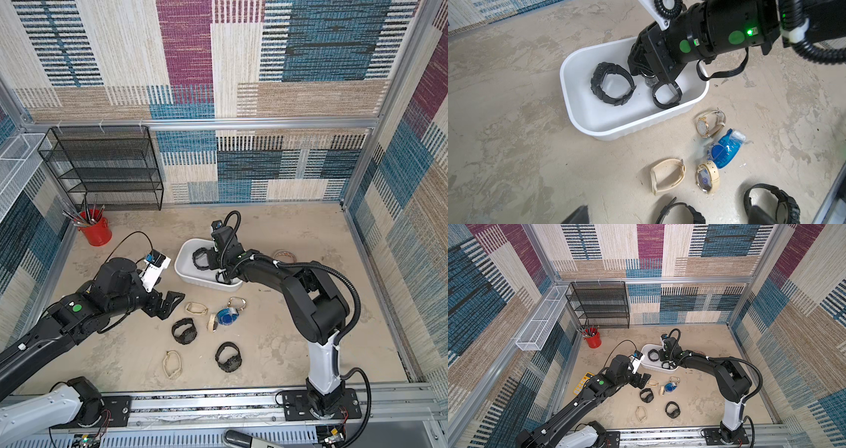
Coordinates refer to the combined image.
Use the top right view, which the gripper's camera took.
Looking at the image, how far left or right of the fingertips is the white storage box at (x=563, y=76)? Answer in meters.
0.169 meters left
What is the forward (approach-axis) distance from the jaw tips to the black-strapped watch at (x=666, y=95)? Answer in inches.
10.7 inches
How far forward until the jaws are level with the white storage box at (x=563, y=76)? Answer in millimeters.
203 millimeters
